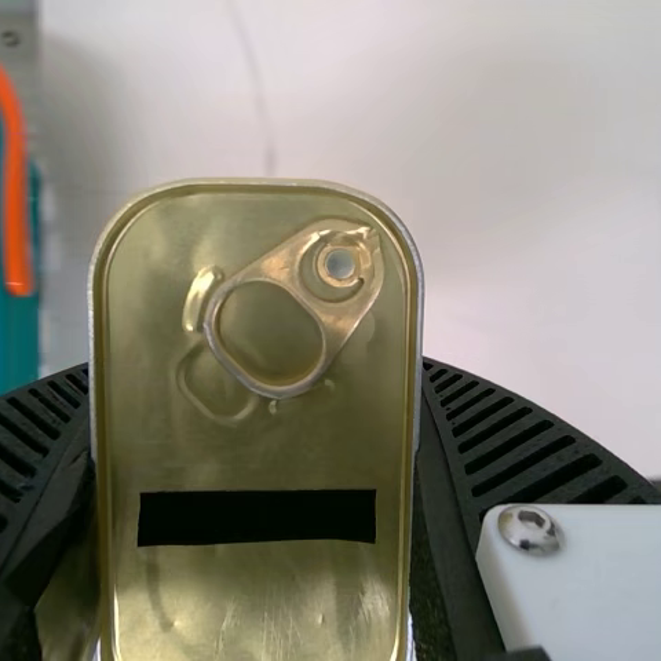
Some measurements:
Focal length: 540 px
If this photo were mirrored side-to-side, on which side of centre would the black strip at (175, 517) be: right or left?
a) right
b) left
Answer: a
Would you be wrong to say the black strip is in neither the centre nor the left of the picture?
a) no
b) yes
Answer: b
